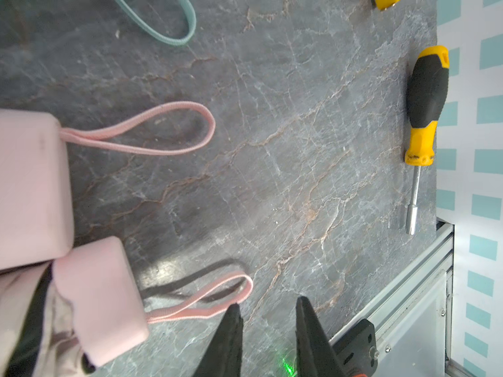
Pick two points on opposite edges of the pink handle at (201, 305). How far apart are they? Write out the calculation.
Actual size ≈ 2.0 cm
Edges: (195, 293), (208, 318)
Size in pixels = √((208 − 195)² + (318 − 293)²) = 28 px
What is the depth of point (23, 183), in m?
0.079
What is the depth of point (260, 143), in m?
0.156
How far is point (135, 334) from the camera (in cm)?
9.4
